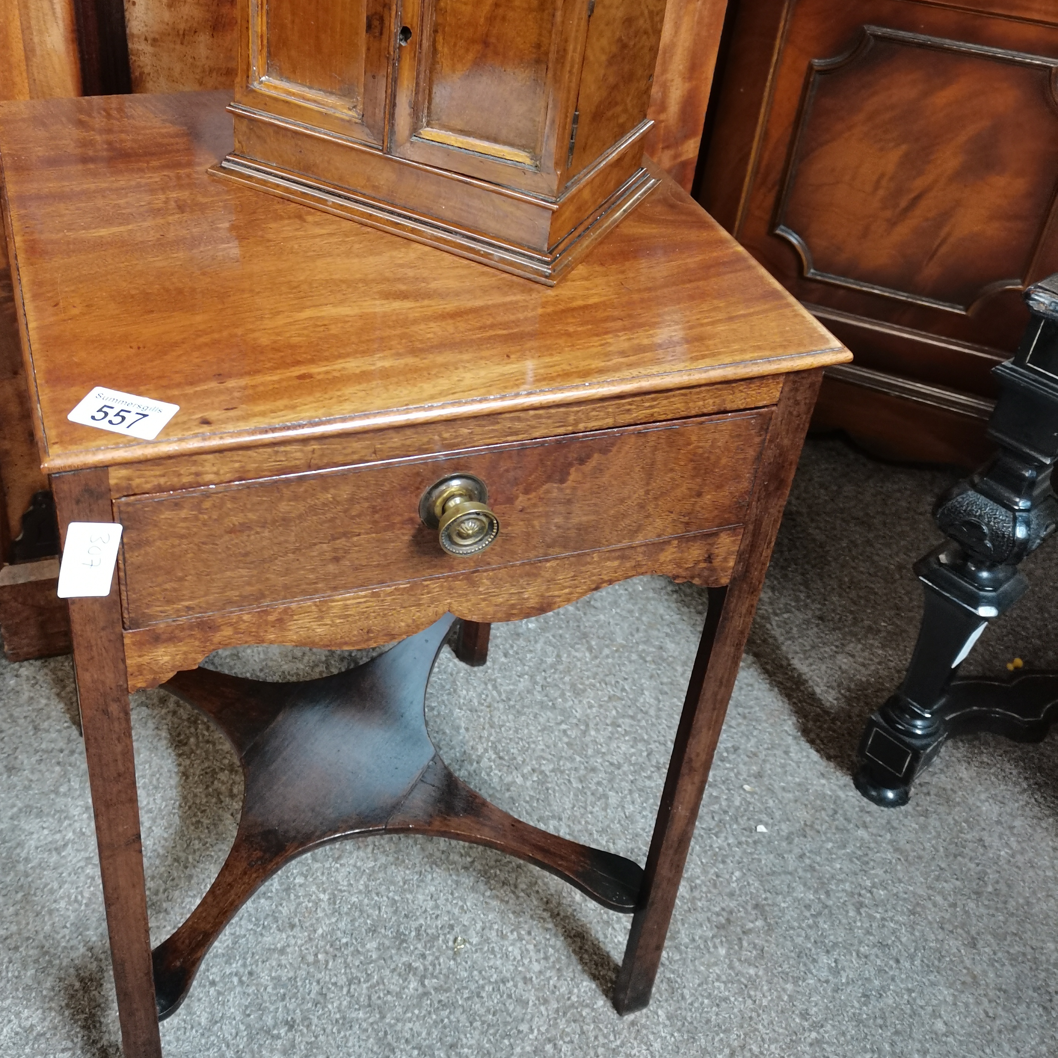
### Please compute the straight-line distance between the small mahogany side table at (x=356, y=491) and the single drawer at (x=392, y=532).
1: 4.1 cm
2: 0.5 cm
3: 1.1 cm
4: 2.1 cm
1: 4.1 cm

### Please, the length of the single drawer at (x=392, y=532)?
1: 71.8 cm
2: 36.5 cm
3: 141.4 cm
2: 36.5 cm

